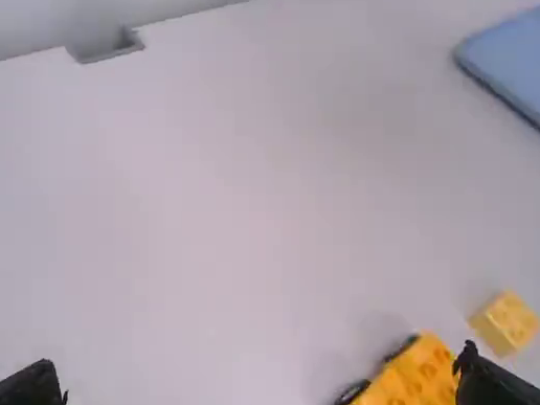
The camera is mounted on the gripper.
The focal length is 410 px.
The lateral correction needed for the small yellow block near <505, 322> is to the right.
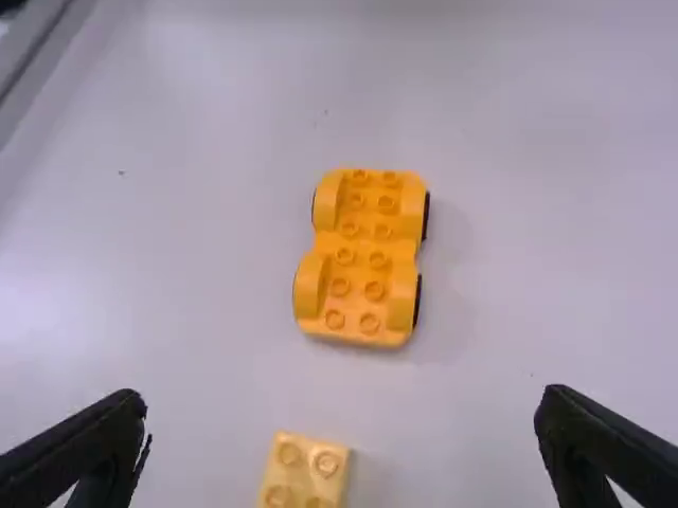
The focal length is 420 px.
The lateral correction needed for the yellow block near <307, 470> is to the left.
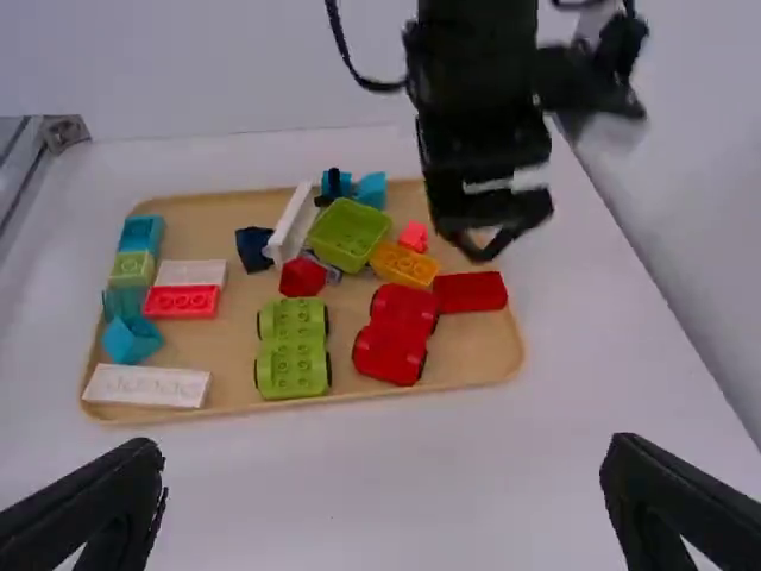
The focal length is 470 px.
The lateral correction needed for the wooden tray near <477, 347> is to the right.
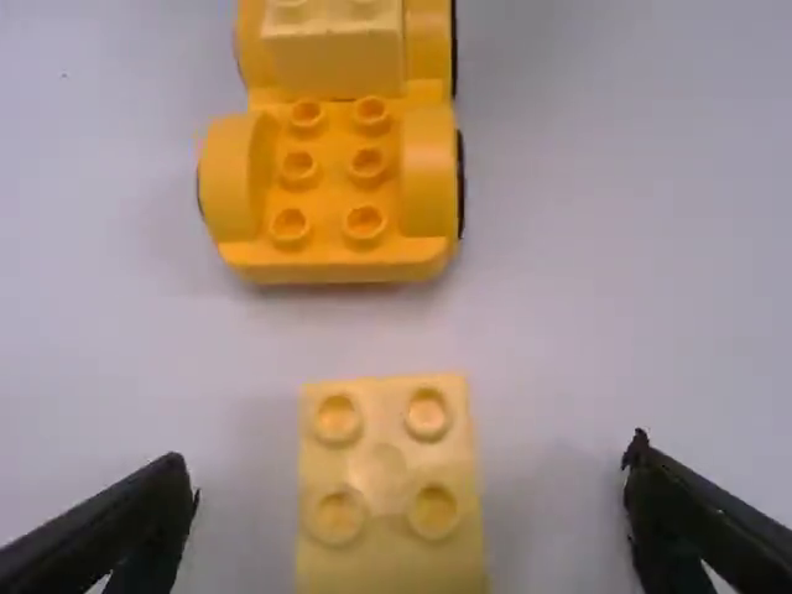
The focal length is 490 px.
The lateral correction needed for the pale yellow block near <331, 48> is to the left.
